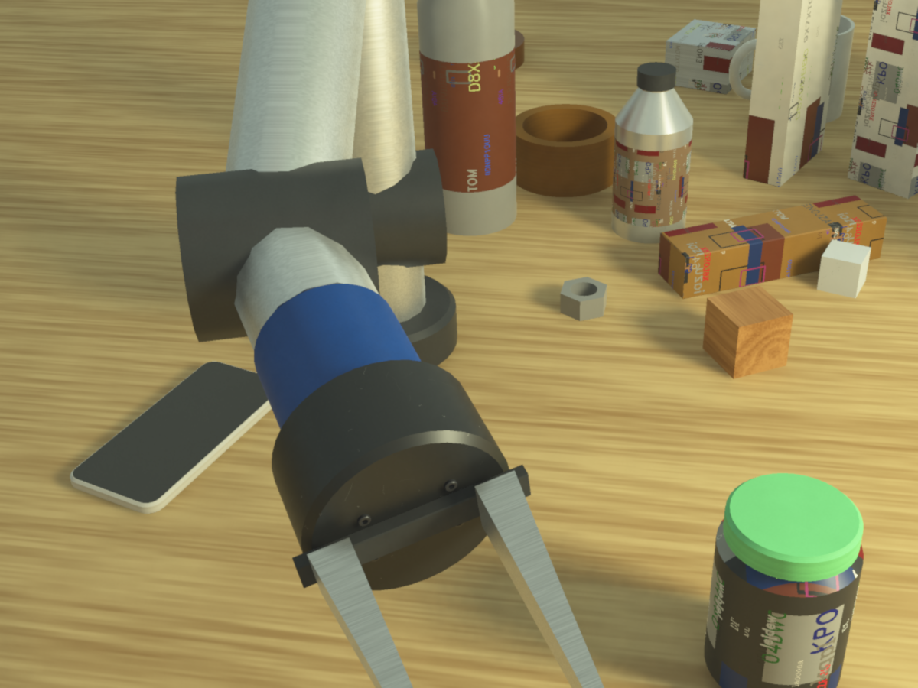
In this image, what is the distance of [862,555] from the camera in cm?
55.3

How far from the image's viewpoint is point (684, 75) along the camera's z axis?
1258mm

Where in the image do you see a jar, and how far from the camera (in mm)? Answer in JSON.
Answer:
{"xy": [783, 584], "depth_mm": 535}

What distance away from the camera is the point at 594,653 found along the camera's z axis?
61.7 cm

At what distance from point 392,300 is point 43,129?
596 millimetres

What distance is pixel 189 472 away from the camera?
74.1 cm

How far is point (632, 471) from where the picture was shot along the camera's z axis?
73.9 cm

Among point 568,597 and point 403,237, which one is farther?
point 403,237

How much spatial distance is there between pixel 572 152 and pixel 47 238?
0.457 meters

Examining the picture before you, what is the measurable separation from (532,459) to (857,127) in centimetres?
49.1

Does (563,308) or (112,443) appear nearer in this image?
(112,443)

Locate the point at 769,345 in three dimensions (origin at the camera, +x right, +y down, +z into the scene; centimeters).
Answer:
(21.0, 0.1, 81.3)

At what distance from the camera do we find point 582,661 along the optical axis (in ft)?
1.264

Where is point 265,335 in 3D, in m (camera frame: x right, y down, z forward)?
(-0.080, -0.003, 0.496)

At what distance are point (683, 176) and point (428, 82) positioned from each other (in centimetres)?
21.7

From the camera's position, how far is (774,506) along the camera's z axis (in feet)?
1.819

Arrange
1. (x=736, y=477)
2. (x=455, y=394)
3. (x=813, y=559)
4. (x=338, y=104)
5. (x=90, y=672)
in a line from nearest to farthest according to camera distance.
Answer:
(x=455, y=394)
(x=813, y=559)
(x=338, y=104)
(x=90, y=672)
(x=736, y=477)

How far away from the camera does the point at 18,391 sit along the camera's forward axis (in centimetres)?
83.7
